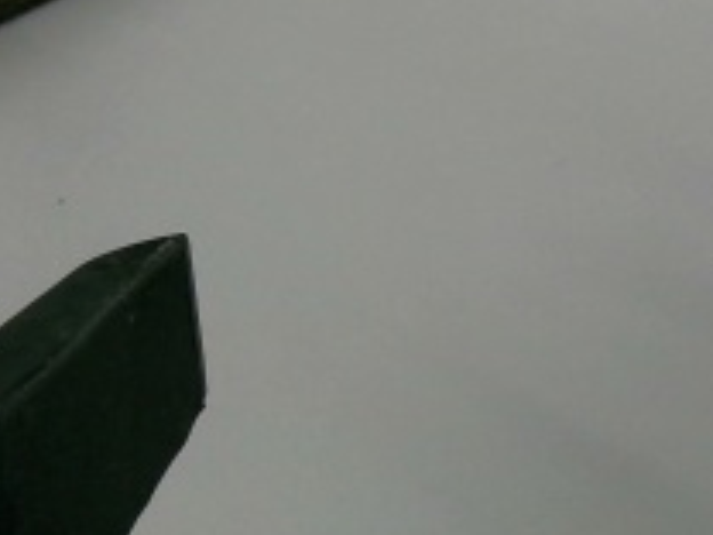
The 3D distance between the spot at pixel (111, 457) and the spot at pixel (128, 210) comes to two hundred fifty millimetres.
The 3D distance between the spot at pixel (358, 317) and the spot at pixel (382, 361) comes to twenty-one millimetres.
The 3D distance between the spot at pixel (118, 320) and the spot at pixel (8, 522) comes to twenty-one millimetres.
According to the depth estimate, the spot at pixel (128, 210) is three hundred seventeen millimetres from the camera.
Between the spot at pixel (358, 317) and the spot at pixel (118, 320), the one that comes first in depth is the spot at pixel (118, 320).
